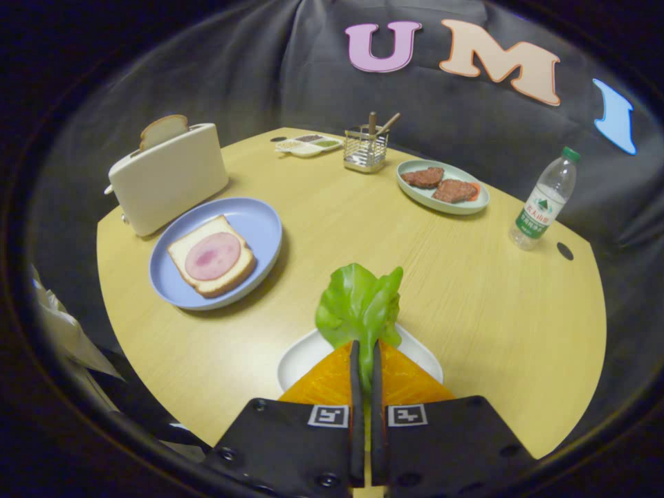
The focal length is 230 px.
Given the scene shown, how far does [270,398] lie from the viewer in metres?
0.170

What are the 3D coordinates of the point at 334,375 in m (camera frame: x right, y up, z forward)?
(-0.001, -0.072, 0.096)

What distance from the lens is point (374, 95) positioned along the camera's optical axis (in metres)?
0.615

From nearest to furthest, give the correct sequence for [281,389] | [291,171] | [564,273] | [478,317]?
[281,389], [478,317], [564,273], [291,171]

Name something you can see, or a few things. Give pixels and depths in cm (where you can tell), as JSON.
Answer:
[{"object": "small divided dish", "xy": [308, 144], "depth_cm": 58.3}, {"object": "pale toaster", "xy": [167, 176]}, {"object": "wire holder", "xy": [365, 149]}, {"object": "pale green plate", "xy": [445, 185], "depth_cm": 41.2}, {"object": "water bottle", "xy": [543, 200]}, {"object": "worktop", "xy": [474, 304], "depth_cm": 24.2}]

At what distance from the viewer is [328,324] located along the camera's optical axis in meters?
0.157

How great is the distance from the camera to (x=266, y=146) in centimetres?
63.7

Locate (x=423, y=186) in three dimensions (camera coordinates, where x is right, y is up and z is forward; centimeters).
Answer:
(18.4, 15.1, 42.5)

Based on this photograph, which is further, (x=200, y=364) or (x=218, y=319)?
(x=218, y=319)

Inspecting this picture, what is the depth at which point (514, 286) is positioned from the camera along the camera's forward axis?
25.4 centimetres

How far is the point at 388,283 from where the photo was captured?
146 millimetres

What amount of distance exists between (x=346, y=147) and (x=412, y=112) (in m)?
0.360

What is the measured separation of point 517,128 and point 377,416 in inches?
29.13

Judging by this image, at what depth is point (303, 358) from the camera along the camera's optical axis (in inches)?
7.89

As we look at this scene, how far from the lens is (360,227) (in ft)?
1.154

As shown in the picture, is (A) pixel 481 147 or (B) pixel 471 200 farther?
(A) pixel 481 147

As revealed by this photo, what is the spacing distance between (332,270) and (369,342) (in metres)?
0.172

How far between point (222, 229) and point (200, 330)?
16.1cm
